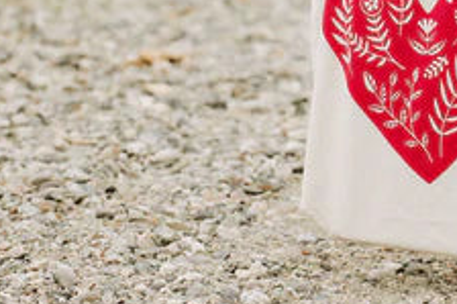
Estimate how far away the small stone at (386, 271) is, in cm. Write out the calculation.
Opposite edges: (365, 276), (402, 265)
Physical size ≈ 5.7 cm
Size in pixels = √((402 − 365)² + (276 − 265)²) = 39 px
Focal length ≈ 1410 px
Depth = focal length × physical size / size in pixels = 1410 × 5.7 / 39 = 206.1 cm
